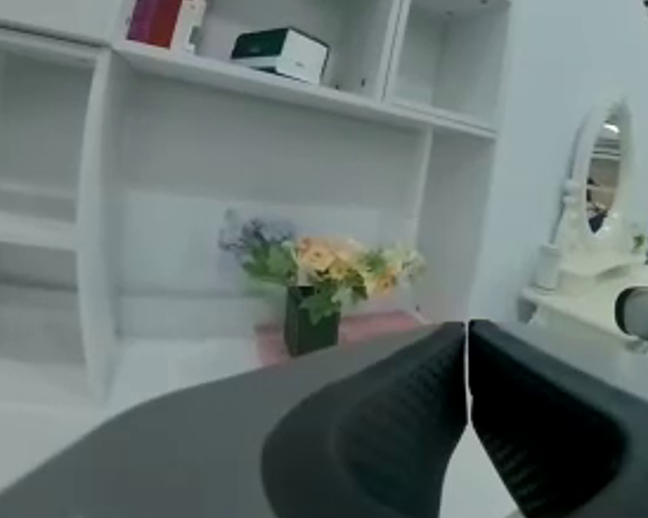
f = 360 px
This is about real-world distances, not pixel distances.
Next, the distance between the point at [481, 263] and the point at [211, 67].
Approximately 0.649 m
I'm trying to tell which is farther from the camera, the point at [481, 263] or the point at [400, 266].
The point at [481, 263]
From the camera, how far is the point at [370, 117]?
Approximately 0.724 m
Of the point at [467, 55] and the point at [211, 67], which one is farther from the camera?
The point at [467, 55]
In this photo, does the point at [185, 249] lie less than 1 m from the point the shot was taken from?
Yes
